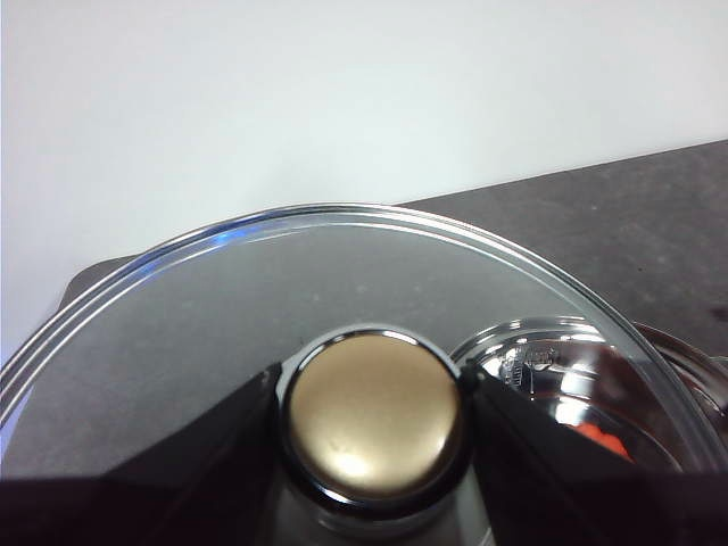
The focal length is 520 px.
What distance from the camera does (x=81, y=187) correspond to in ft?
2.563

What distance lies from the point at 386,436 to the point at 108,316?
139 millimetres

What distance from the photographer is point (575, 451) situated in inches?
3.37

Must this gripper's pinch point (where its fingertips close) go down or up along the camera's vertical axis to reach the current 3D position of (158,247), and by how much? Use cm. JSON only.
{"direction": "up", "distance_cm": 3.7}

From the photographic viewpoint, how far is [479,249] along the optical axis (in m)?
0.207

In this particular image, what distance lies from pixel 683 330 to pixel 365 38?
0.561m

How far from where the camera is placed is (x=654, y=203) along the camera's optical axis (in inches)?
32.17

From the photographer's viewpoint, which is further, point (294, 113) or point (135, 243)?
point (135, 243)

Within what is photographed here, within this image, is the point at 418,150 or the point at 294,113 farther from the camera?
the point at 418,150

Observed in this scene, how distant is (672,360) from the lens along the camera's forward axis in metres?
0.414

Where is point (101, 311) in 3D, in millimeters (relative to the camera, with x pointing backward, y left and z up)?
(-193, 100, -14)

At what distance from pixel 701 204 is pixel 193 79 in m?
0.775

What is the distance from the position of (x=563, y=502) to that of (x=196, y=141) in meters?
0.792

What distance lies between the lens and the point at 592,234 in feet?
2.527

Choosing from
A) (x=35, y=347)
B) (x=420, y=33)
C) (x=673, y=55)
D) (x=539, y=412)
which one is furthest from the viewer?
(x=673, y=55)

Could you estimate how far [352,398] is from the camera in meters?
0.109

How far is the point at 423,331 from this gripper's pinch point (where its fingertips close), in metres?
0.096

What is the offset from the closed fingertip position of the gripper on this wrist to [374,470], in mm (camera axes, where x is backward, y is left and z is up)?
(33, -1, -11)

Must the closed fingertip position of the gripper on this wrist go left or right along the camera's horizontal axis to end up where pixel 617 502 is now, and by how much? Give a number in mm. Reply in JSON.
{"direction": "right", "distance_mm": 30}

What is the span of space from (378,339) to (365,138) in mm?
740

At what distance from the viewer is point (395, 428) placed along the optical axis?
105mm

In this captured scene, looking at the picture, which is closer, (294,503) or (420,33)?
(294,503)

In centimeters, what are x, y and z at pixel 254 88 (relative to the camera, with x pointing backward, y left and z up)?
(-74.6, 17.0, 26.7)

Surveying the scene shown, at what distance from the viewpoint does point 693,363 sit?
41.0cm

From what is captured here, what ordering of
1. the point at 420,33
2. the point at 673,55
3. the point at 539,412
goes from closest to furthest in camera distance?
the point at 539,412
the point at 420,33
the point at 673,55

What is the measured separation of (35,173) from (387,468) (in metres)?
0.842

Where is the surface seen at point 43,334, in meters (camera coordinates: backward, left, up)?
(-0.182, 0.115, -0.022)
